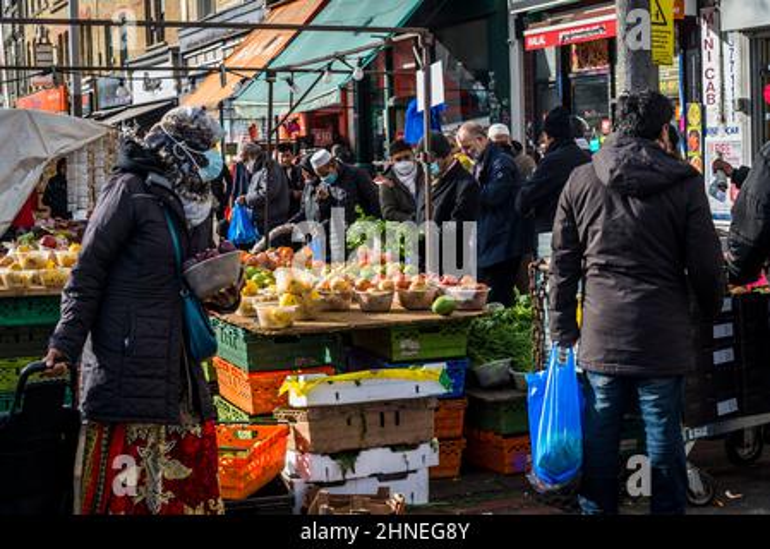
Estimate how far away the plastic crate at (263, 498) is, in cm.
594.5
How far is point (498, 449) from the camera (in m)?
7.168
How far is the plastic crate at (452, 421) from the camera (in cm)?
725.4
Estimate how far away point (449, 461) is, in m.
7.234
